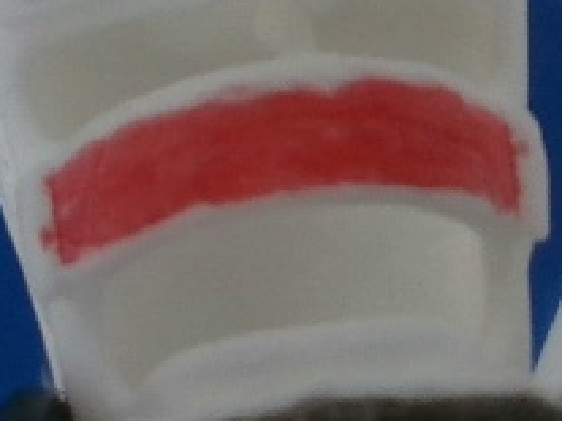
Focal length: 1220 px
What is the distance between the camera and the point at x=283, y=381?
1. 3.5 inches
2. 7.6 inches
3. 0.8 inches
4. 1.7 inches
1.
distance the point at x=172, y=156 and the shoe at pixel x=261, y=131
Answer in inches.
0.3 inches.
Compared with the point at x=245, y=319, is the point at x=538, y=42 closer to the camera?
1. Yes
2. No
2.
